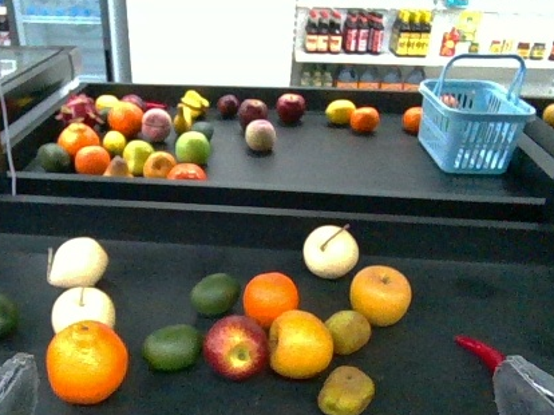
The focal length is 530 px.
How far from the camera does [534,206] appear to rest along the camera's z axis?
3.630ft

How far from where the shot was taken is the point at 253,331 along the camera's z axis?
0.664 meters

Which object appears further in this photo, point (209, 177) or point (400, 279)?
point (209, 177)

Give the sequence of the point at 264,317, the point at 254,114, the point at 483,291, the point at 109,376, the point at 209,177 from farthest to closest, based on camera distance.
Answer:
the point at 254,114 → the point at 209,177 → the point at 483,291 → the point at 264,317 → the point at 109,376

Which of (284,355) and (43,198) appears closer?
(284,355)

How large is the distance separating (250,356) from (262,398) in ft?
0.174

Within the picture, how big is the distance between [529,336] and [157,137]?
113.1 cm

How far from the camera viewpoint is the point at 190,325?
2.519ft

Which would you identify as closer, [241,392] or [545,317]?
[241,392]

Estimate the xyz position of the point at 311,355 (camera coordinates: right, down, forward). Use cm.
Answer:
(4.2, 18.4, 65.5)

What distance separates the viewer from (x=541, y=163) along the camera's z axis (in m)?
1.339

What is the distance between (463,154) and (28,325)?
111.5cm

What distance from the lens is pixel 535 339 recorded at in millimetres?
801

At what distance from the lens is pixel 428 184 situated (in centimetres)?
136.6

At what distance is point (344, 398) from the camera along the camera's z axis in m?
0.612

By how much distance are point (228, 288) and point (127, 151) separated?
2.164ft

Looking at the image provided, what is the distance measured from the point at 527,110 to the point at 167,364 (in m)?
1.142

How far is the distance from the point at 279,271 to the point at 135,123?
2.951 feet

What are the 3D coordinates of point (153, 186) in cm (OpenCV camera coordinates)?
(-25.5, -4.2, 108.2)

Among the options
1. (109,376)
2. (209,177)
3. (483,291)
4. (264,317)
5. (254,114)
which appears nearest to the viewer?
(109,376)

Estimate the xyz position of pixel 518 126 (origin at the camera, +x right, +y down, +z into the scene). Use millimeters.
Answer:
(584, -193, 1389)

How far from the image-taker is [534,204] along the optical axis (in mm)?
1106

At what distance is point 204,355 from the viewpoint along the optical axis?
0.702 m
